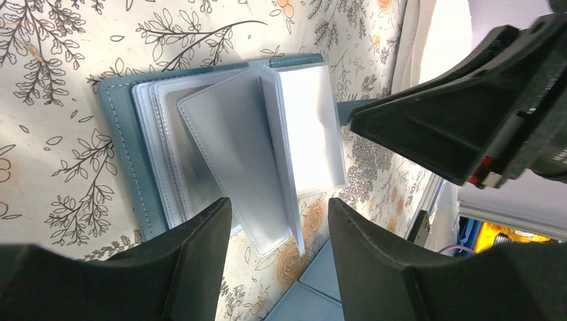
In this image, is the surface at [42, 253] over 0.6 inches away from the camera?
Yes
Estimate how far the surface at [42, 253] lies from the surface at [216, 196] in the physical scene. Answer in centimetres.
12.3
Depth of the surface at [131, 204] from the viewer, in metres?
0.139
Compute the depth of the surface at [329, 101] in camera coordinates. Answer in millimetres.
198
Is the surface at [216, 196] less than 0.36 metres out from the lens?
Yes
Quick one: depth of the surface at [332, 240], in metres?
0.135
